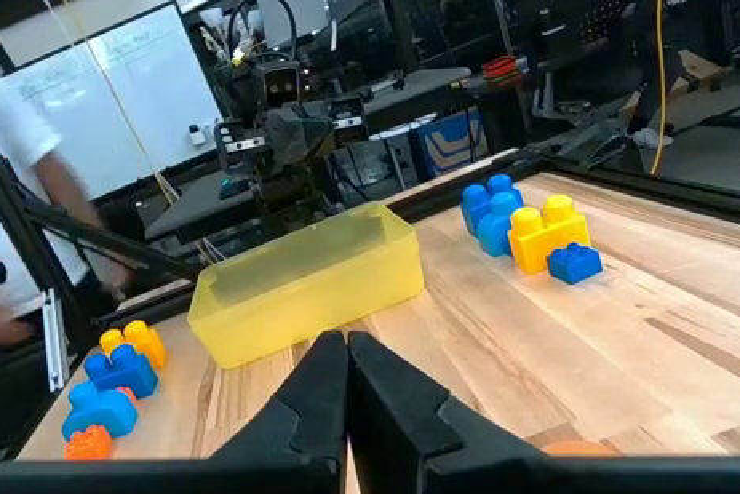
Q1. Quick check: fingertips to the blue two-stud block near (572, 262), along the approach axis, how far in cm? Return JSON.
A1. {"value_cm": 32.9}

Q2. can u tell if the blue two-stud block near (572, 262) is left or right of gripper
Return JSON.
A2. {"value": "right"}

